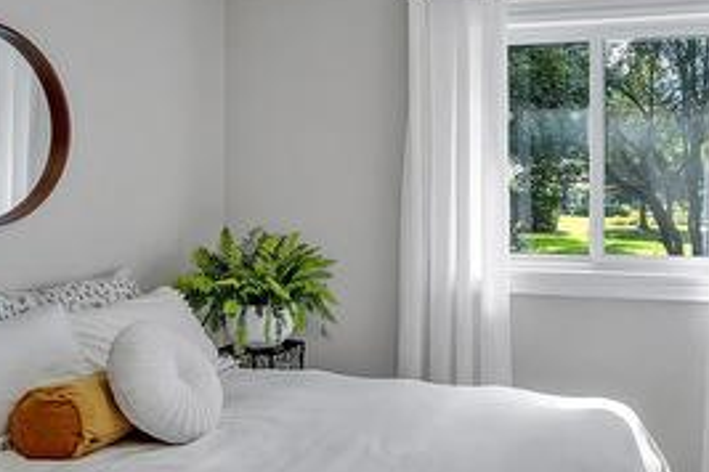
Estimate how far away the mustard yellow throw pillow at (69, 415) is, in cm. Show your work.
Edges: (7, 440), (122, 411)
True size ≈ 32.4 cm
Size in the image = √((122 − 7)² + (440 − 411)²) = 119 px
Focal length ≈ 750 px
Distance from the camera = focal length × true size / size in the image = 750 × 32.4 / 119 = 204.2 cm
